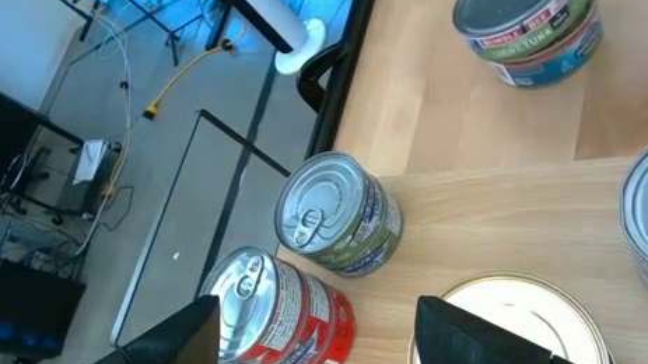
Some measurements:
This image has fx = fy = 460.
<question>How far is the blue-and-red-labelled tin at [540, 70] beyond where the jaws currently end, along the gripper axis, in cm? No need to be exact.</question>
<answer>29</answer>
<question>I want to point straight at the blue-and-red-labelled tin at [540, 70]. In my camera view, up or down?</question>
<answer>up</answer>
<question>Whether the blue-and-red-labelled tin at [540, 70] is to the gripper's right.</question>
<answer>Yes</answer>
